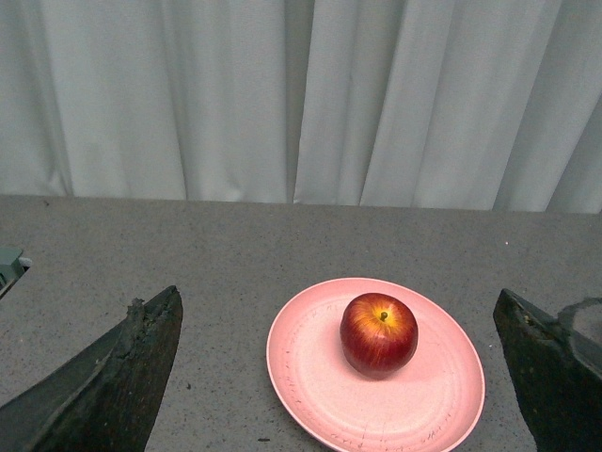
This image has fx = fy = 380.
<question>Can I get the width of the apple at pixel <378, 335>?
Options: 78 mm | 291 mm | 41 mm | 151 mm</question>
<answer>78 mm</answer>
